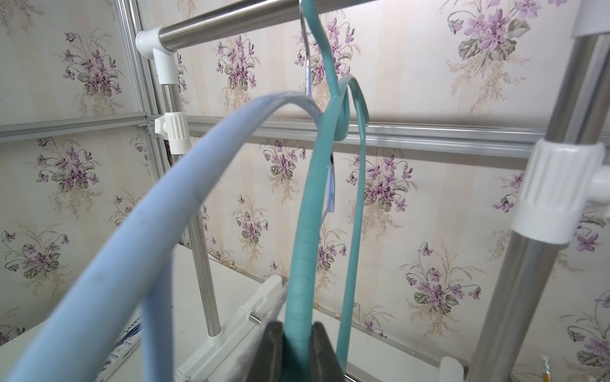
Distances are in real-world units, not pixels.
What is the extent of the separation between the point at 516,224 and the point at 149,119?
78.1 cm

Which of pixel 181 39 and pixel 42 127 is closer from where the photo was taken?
pixel 181 39

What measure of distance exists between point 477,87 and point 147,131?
773mm

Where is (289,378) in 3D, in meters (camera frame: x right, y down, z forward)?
(-0.005, 0.051, 0.071)

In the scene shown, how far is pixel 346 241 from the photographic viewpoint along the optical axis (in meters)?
0.521

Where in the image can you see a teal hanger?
(307, 223)

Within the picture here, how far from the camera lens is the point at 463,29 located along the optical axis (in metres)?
0.342

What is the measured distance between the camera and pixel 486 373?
0.628 feet

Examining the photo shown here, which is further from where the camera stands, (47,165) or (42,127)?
(47,165)

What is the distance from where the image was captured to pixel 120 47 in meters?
0.605

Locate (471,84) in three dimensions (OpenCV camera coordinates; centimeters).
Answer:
(22.7, -13.6, 35.4)

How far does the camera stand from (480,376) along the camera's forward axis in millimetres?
196

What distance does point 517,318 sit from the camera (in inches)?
6.57

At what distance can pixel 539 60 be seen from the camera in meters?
0.317

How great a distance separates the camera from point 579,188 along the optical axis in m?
0.135

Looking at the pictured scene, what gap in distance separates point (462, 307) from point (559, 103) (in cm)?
40.7

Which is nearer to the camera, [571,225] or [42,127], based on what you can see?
[571,225]

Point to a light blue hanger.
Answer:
(165, 213)

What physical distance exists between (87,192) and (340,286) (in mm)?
668
